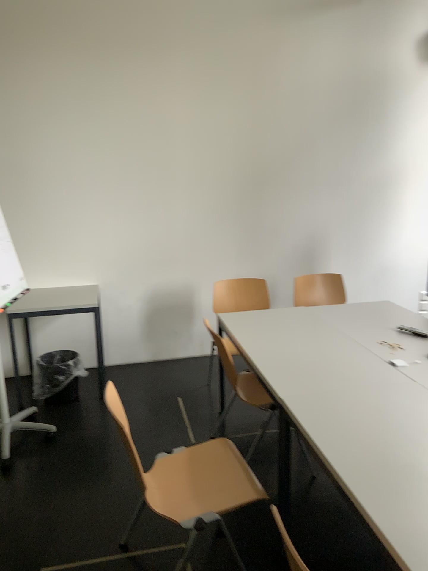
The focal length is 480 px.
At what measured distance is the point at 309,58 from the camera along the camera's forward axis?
392 centimetres

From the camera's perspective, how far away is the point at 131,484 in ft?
8.27

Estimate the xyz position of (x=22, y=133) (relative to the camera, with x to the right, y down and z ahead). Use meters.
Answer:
(-1.43, -1.09, 3.56)

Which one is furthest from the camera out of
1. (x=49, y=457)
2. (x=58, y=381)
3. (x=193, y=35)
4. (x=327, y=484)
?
(x=193, y=35)

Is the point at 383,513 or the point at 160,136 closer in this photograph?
the point at 383,513

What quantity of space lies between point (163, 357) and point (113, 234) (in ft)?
3.80

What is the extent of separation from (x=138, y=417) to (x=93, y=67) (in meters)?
2.57

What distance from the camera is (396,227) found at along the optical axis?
4.41 m

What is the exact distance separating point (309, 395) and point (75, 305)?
218 cm

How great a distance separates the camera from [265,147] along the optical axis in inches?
157

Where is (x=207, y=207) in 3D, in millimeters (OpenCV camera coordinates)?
(-49, -604, 3998)

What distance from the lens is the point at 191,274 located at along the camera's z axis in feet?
13.4

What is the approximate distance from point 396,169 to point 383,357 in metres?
2.59

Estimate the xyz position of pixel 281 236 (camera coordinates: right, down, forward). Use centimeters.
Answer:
(60, -38, 419)

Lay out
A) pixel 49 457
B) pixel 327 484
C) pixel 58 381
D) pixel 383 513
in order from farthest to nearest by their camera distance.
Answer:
1. pixel 58 381
2. pixel 49 457
3. pixel 327 484
4. pixel 383 513

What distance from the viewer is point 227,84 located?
3.82 m

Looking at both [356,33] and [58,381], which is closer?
[58,381]

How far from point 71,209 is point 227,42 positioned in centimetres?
181

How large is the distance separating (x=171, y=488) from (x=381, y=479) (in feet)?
2.68

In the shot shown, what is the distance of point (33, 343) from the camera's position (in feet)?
12.7

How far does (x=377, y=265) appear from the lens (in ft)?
14.6

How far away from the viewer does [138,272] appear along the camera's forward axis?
398 cm

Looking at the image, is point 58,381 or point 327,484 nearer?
point 327,484
